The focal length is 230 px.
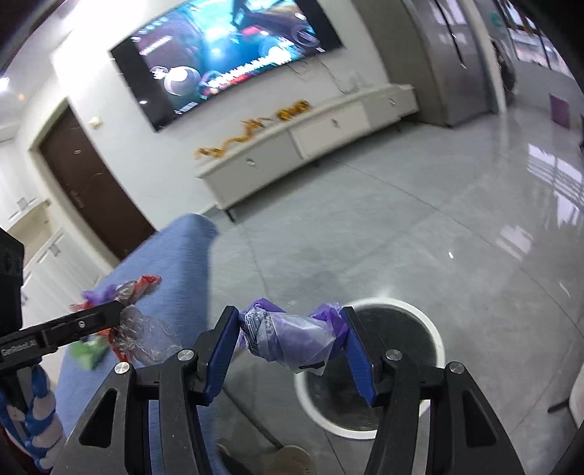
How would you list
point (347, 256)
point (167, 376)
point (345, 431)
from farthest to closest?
point (347, 256) → point (345, 431) → point (167, 376)

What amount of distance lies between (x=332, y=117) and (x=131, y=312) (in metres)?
1.57

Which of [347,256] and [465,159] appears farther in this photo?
[465,159]

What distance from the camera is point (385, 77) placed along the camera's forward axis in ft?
5.13

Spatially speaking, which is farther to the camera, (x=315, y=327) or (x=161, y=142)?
(x=161, y=142)

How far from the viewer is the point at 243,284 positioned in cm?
97.8

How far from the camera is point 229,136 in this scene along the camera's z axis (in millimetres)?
1469

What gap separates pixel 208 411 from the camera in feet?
0.62

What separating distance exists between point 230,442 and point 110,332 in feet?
2.08

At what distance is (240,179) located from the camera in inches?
54.44

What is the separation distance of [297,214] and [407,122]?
4.991 feet

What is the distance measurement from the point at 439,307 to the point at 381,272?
24.6 cm

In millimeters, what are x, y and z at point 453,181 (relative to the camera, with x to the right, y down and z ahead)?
(830, -304, 916)

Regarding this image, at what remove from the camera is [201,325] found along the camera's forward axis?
28.8 cm

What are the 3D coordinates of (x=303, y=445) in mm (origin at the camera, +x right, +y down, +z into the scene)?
(35, 535, 397)

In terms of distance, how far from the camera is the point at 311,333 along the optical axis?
0.10 metres

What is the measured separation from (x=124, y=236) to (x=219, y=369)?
2.71m

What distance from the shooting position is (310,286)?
81.9 centimetres

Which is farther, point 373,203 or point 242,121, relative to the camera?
point 242,121

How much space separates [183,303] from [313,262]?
674mm

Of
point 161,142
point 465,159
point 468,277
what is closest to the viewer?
point 468,277

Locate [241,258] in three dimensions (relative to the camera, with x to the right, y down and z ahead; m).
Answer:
(-0.257, 0.105, 1.135)

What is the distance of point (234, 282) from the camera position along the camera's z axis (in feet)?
3.33
